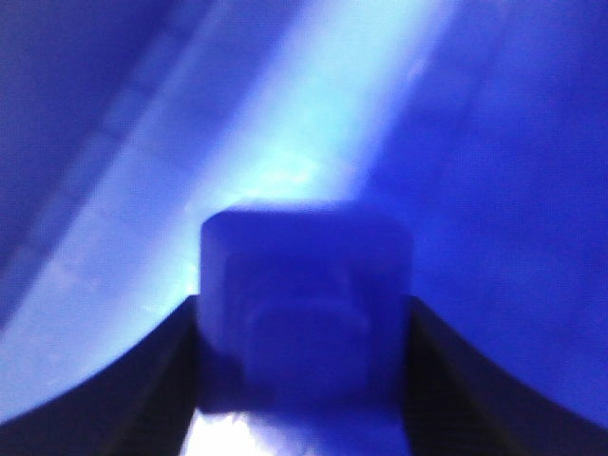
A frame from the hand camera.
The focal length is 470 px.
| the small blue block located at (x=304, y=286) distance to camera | 3.8 inches |
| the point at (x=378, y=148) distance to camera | 7.8 inches |
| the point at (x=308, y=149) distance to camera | 8.0 inches |
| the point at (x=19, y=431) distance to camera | 2.5 inches |
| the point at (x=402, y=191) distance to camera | 7.6 inches |
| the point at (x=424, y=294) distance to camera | 7.0 inches |
